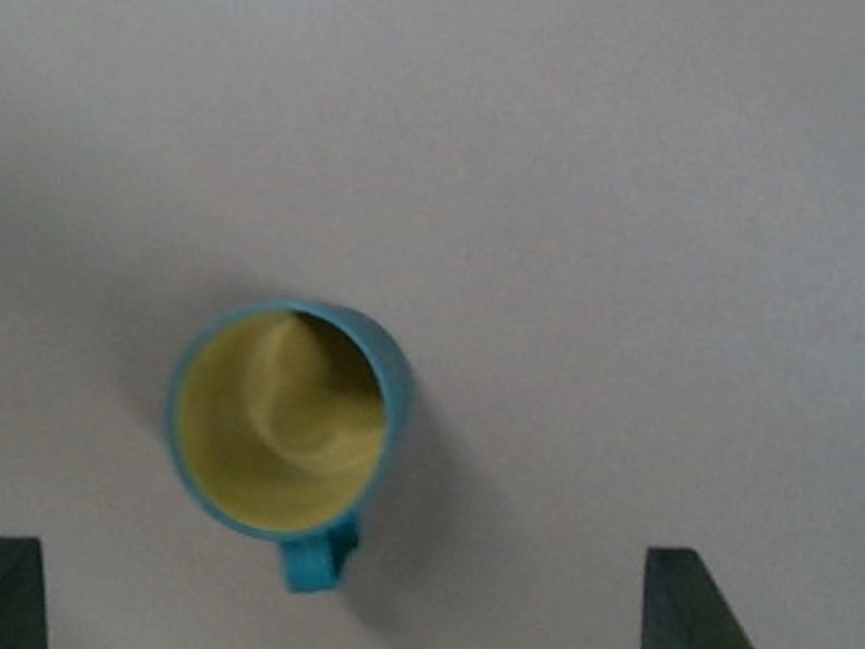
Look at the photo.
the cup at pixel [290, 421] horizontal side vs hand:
Left
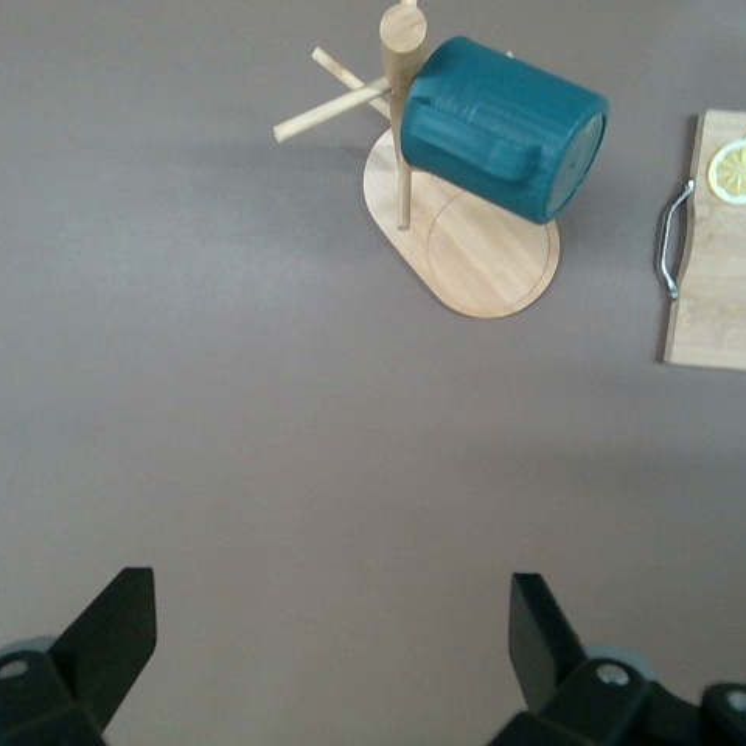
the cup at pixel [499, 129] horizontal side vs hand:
Right
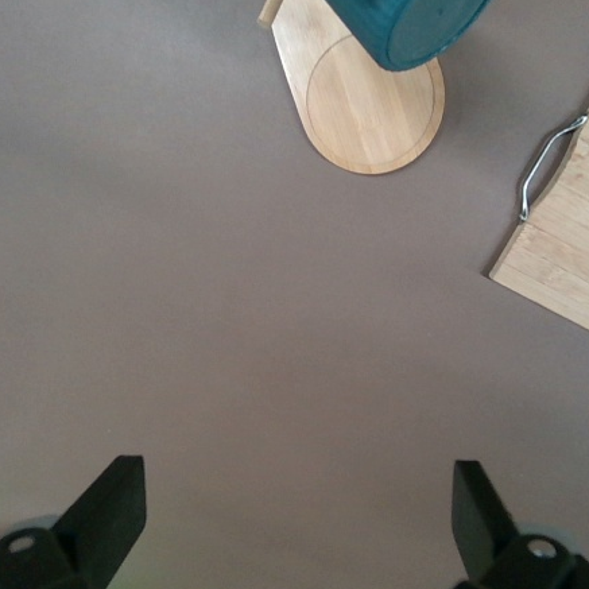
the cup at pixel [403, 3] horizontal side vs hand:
Right
